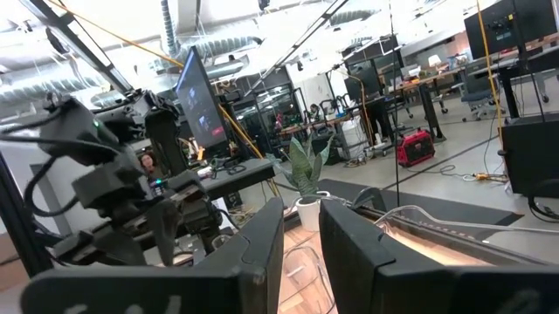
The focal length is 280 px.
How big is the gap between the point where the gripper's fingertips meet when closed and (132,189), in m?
0.30

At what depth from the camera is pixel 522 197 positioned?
2.10m

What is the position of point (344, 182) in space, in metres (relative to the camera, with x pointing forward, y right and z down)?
(3.926, 0.933, 0.340)

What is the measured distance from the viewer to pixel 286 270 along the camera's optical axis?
1.902 ft

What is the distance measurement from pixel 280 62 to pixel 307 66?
1.690ft

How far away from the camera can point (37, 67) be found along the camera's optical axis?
3.90 metres

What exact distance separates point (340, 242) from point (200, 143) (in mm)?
1499

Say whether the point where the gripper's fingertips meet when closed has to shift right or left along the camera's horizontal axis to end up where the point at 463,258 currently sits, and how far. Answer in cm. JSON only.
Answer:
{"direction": "right", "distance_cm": 28.2}

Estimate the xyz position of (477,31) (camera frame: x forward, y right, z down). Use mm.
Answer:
(2459, 1758, -1112)

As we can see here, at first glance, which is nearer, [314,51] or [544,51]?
[544,51]

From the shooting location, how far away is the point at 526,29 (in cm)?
219.3

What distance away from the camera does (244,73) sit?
5.22 m

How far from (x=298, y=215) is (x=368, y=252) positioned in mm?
792

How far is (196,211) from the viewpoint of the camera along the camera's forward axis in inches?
27.27

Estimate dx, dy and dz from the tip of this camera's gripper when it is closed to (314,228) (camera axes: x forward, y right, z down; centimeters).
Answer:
(61.3, 8.5, 16.0)

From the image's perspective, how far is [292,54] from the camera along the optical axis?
5186mm

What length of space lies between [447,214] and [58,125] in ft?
8.29

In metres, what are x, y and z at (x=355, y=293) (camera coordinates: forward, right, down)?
(0.073, 0.020, 0.035)

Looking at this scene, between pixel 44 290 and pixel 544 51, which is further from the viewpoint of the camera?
pixel 544 51

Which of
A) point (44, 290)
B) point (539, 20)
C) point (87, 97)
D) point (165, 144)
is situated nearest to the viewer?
point (44, 290)

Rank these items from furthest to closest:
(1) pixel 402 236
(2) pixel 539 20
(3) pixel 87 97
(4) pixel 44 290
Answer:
(3) pixel 87 97, (2) pixel 539 20, (1) pixel 402 236, (4) pixel 44 290

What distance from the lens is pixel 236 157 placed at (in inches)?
60.10

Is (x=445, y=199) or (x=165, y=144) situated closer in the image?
(x=165, y=144)

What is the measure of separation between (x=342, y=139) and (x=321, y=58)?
1645 mm

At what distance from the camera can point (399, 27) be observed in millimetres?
4974

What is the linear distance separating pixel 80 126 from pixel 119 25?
4.13 metres

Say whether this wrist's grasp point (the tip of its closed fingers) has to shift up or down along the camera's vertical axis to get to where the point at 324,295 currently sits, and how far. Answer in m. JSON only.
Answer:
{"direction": "down", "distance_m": 0.209}
